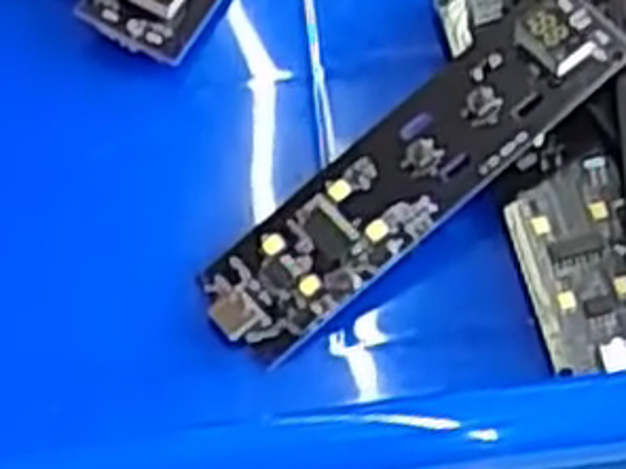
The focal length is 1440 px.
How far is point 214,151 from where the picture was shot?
28.7cm

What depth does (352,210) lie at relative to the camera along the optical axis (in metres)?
0.269

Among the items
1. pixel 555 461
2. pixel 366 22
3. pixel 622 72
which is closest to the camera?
pixel 555 461

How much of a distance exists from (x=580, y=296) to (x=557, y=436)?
0.040m

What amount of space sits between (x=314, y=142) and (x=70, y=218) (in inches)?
2.02

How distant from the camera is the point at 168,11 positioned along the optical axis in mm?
292

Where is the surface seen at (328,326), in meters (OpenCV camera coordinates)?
(0.003, 0.017, 0.264)

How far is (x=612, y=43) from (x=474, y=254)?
0.048m

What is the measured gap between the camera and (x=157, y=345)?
0.267 m

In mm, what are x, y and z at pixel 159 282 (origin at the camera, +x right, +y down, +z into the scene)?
(-29, 9, 272)

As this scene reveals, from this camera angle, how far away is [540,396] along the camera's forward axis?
0.752ft

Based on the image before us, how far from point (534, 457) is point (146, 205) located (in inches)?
3.75

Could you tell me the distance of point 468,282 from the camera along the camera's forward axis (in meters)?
0.274

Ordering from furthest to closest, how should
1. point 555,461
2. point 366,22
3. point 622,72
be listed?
point 366,22 > point 622,72 > point 555,461

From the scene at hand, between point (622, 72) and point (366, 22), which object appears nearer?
point (622, 72)

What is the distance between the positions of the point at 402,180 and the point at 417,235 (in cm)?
1.1

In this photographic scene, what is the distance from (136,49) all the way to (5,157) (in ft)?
0.113

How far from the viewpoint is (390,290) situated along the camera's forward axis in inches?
10.59

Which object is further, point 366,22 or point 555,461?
point 366,22

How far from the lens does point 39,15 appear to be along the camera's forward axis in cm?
29.9

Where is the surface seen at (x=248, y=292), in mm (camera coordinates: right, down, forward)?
(-12, 11, 266)

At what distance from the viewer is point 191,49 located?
29.5cm

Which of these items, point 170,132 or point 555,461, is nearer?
point 555,461
